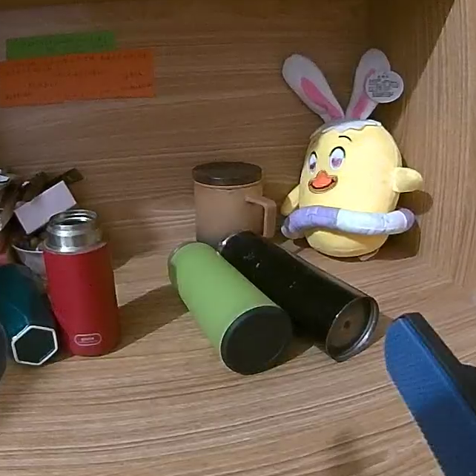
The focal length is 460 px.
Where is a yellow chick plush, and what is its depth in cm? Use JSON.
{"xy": [349, 191], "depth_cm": 52.6}
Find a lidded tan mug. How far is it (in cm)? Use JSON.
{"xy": [230, 202], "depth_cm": 55.6}
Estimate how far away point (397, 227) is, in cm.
49.9
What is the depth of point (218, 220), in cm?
56.7
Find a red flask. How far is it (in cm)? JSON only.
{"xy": [80, 293], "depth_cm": 37.5}
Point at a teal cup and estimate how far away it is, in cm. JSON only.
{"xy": [19, 325], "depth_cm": 36.0}
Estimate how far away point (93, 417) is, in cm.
31.7
